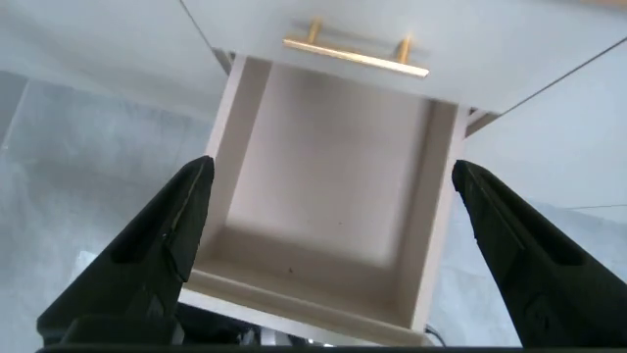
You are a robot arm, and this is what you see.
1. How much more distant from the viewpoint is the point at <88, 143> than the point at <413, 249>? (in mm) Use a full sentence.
The distance from the camera to the point at <88, 143> exceeds that to the point at <413, 249> by 502 millimetres.
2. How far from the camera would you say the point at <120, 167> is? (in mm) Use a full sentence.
In camera coordinates, the point at <120, 167> has a depth of 974 millimetres.
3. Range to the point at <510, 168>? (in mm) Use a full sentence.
Along the camera's viewing axis, the point at <510, 168> is 667 millimetres out.
